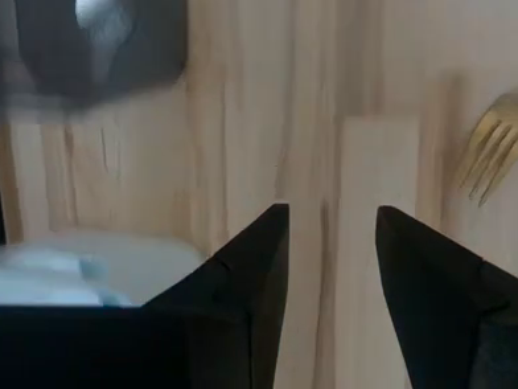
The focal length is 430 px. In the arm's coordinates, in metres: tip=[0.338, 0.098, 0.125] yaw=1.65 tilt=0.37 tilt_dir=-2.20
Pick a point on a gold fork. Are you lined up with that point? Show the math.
Gold fork: pixel (508, 131)
Going straight down, the gripper lands at: (389, 162)
Gap right in the picture ≈ 0.059 m
Gap up in the picture ≈ 0.018 m
Picture right, in the arm's axes = (cos(yaw), sin(yaw)) = (cos(1.65), sin(1.65)) = (-0.079, 0.997)
Picture up, in the arm's axes = (-sin(yaw), cos(yaw)) = (-0.997, -0.079)
Move = gap right × picture right + gap up × picture up = 0.059 × (-0.079, 0.997) + 0.018 × (-0.997, -0.079) = (-0.023, 0.057) m
New position = tip + move = (0.338, 0.098) + (-0.023, 0.057) = (0.315, 0.155) m
Length of the move = √((-0.023)² + 0.057²) = 0.061 m
Lined up (within 0.02 m)? 0.061 ≥ 0.02, so no
